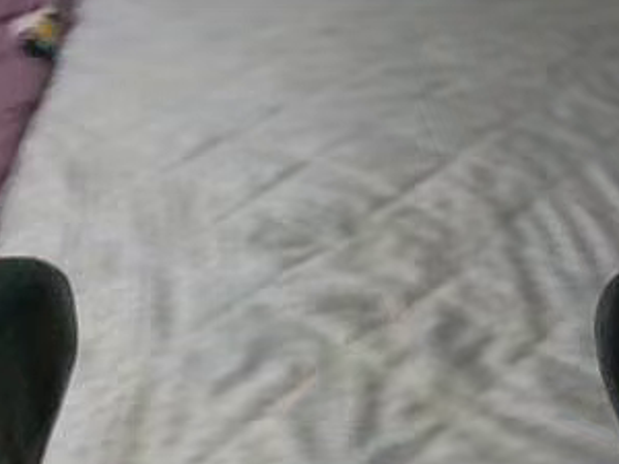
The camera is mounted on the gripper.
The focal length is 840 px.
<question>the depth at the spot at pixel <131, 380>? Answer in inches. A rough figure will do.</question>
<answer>Looks like 22 inches.</answer>
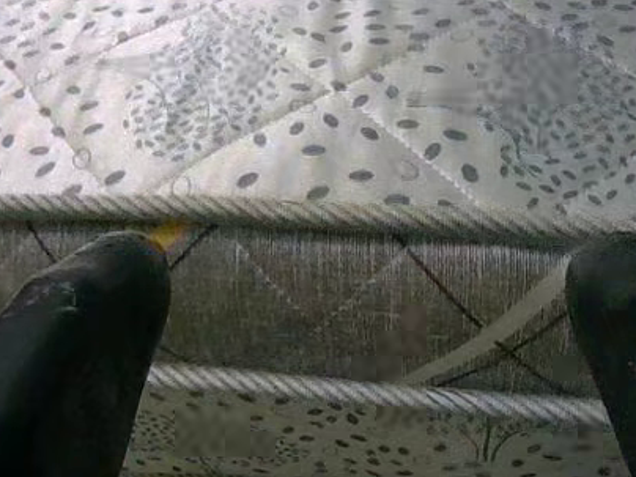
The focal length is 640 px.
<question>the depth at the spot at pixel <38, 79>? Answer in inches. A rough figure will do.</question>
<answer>Looks like 12 inches.</answer>
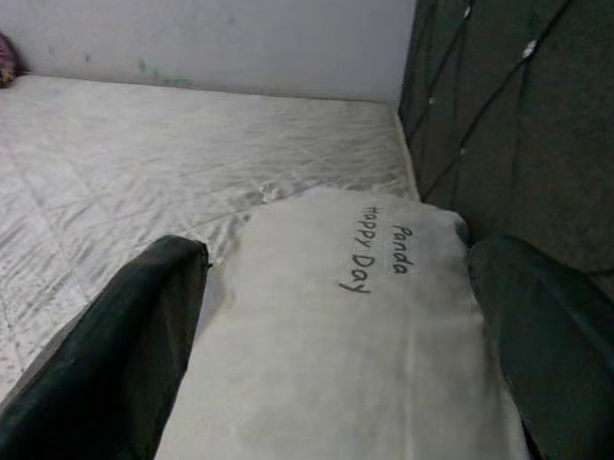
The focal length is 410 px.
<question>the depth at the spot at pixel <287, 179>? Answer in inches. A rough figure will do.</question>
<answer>Looks like 34 inches.</answer>
